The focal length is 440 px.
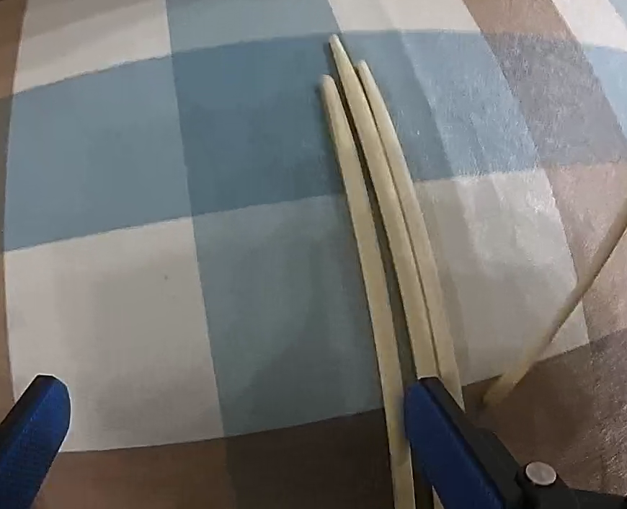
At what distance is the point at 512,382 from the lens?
0.126m

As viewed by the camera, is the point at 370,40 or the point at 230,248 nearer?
the point at 230,248

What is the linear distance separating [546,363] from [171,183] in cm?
13.3

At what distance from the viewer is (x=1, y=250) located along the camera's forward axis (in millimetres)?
115

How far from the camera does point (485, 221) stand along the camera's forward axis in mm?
138

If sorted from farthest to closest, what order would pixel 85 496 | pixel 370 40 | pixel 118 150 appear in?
pixel 370 40
pixel 118 150
pixel 85 496

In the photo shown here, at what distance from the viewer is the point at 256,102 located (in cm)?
13.8

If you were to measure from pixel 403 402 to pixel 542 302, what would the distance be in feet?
0.195

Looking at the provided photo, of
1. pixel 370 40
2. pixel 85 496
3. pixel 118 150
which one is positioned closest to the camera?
pixel 85 496

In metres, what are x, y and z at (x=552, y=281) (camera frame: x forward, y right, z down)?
(0.136, 0.082, 0.008)

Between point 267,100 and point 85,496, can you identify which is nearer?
point 85,496

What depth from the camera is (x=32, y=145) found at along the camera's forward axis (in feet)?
0.410

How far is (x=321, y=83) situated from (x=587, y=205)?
0.109 meters

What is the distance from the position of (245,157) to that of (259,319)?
4.9cm

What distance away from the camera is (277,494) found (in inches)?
4.31

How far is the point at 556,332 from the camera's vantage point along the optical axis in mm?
132

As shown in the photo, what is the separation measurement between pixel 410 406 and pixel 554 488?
0.157ft

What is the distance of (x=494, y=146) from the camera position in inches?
5.75

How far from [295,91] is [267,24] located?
0.033m

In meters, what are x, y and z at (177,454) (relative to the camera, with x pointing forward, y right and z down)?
(0.109, -0.036, 0.055)

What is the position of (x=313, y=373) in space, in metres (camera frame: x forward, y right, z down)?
(0.119, 0.000, 0.032)

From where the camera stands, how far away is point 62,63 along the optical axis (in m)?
0.134

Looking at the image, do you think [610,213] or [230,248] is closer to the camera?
[230,248]
